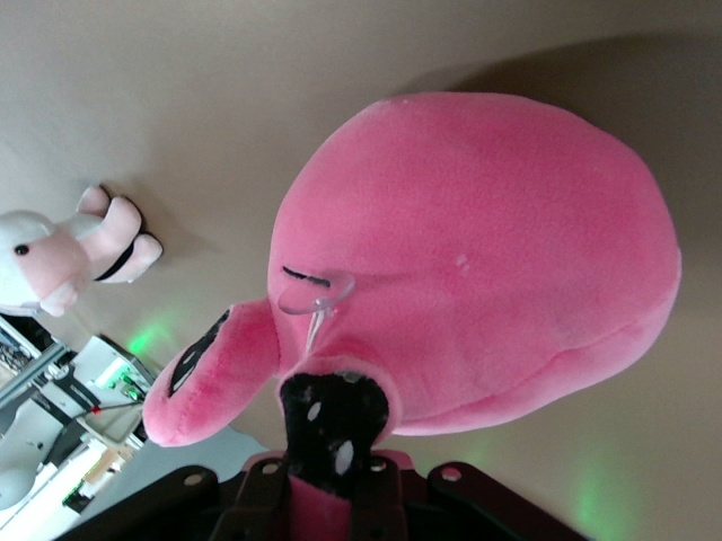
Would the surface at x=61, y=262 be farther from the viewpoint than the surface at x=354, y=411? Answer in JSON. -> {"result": true}
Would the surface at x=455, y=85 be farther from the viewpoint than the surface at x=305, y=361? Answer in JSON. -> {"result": true}
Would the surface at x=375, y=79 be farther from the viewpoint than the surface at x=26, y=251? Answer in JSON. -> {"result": false}
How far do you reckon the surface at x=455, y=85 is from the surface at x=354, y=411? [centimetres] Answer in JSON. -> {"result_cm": 18.5}
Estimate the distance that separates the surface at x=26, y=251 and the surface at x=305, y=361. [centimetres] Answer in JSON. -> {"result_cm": 45.3}
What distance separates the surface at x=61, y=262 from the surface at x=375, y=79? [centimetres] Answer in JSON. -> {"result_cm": 39.9}
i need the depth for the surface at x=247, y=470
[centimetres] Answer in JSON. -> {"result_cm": 12.1}
